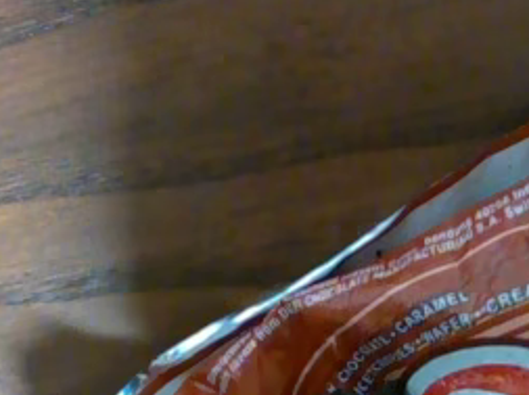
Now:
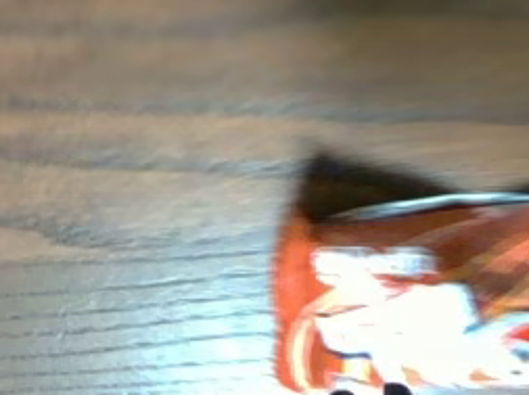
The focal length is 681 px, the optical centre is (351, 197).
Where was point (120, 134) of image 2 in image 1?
out of view
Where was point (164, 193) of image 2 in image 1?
out of view
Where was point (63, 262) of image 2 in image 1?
out of view
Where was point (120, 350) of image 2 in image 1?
out of view
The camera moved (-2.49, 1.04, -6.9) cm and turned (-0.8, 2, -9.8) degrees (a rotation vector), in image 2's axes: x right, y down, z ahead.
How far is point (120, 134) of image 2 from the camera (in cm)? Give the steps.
Same point in image 1: out of view, so can't triangulate
Estimated depth ~ 16.4 cm
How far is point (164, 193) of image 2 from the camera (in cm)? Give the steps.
Same point in image 1: out of view, so can't triangulate
Estimated depth ~ 16.7 cm
